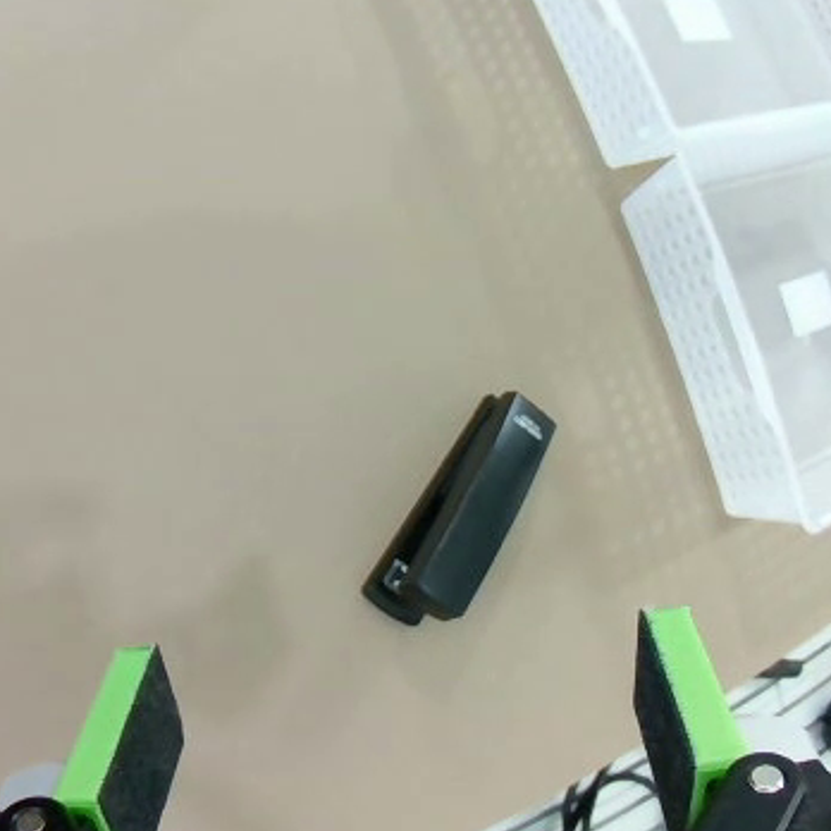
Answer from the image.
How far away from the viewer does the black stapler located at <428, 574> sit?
About 14.3 inches
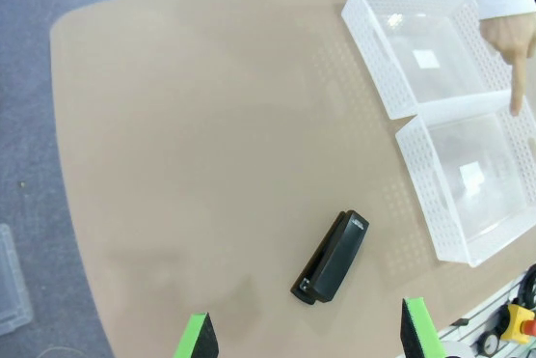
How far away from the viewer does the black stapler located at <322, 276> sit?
About 14.5 inches
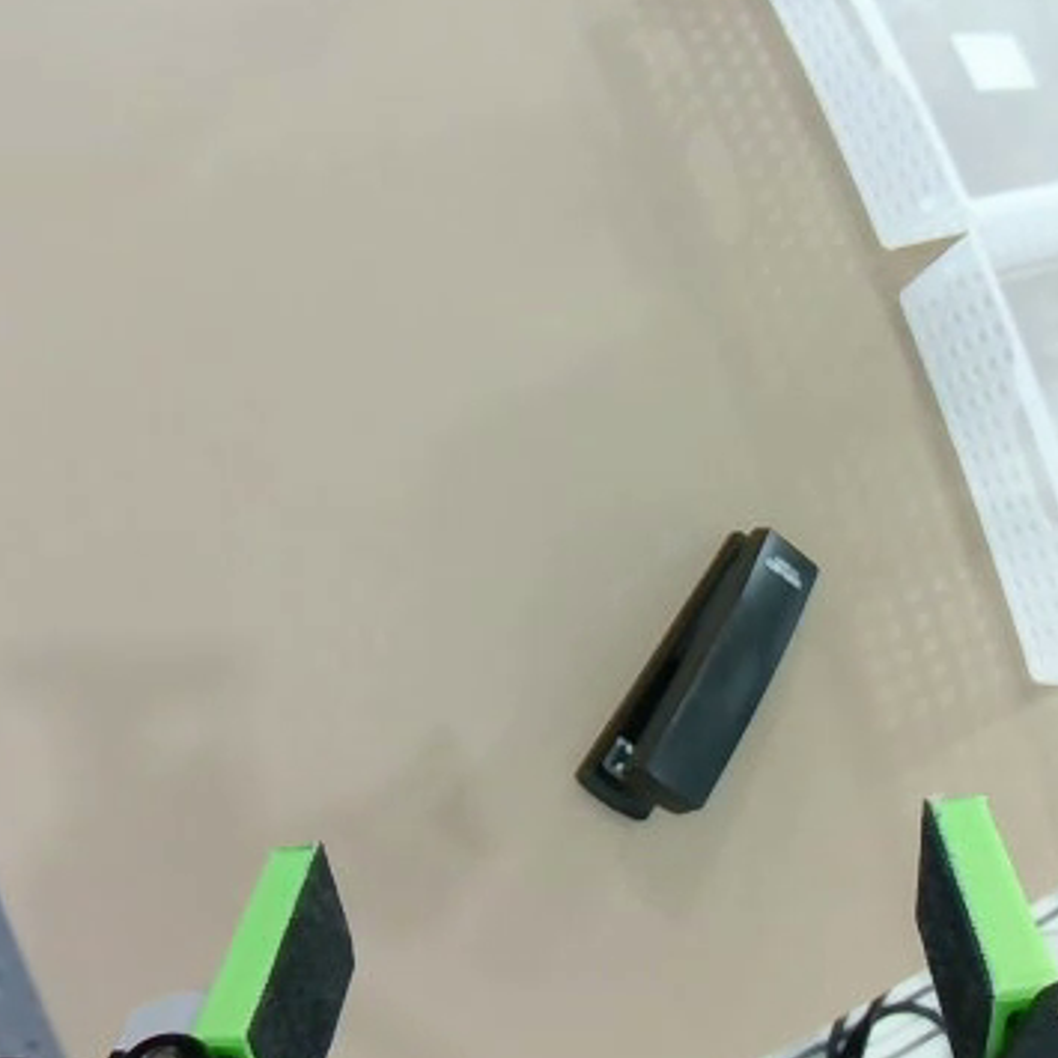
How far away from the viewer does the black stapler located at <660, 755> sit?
About 14.3 inches
